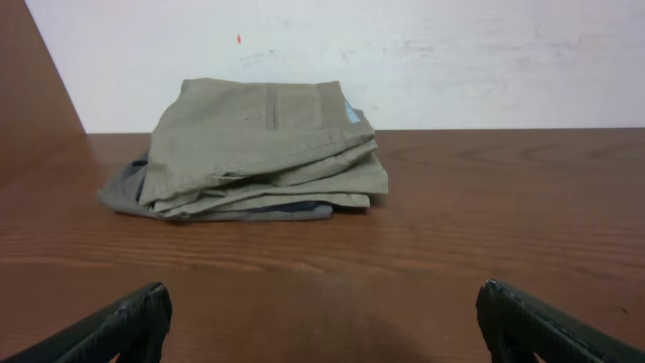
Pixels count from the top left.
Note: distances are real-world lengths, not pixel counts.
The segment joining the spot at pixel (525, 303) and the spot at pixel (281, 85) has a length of 50 cm.
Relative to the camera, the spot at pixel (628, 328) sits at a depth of 26 cm.
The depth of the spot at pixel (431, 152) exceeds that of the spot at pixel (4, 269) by 18 cm.
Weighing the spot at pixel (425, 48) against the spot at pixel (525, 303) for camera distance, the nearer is the spot at pixel (525, 303).
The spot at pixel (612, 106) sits 56 cm from the camera.
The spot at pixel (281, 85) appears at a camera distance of 53 cm.
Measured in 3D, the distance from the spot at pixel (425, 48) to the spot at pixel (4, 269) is 63 cm.
